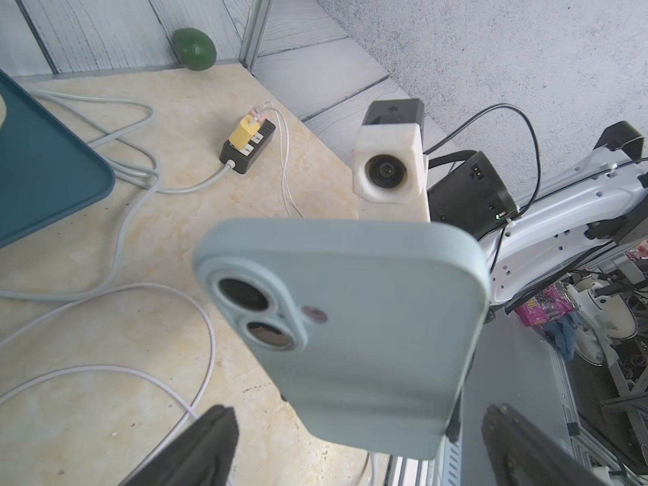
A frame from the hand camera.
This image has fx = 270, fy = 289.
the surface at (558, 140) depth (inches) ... 24
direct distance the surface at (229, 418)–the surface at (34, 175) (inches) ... 15
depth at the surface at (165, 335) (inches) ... 13
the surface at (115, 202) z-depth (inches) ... 15
